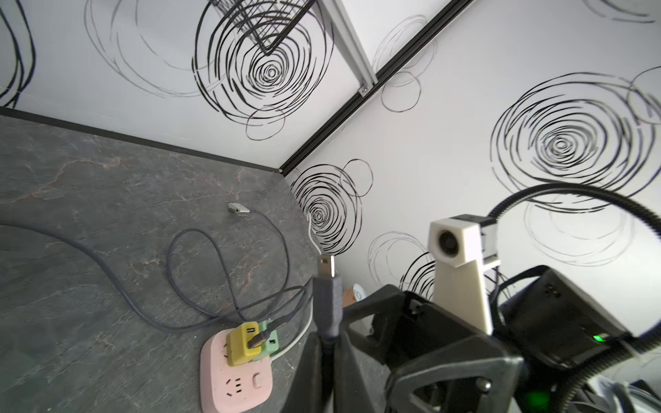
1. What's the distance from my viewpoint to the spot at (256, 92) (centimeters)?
54.7 cm
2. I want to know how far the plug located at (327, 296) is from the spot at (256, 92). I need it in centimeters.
56.9 cm
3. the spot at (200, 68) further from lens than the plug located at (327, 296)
yes
